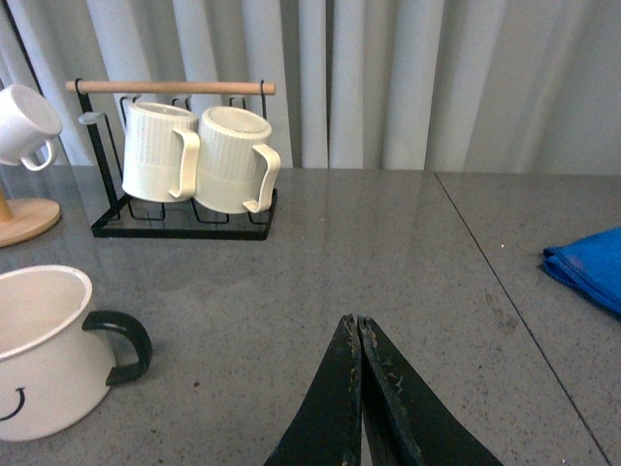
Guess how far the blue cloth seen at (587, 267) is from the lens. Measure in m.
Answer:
0.410 m
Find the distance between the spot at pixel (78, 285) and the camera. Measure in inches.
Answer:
11.2 in
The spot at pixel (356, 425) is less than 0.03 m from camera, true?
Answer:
no
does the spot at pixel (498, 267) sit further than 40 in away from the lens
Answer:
no
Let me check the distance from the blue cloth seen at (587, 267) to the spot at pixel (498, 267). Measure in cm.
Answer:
8.7 cm
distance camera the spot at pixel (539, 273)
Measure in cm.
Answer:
43.9 cm
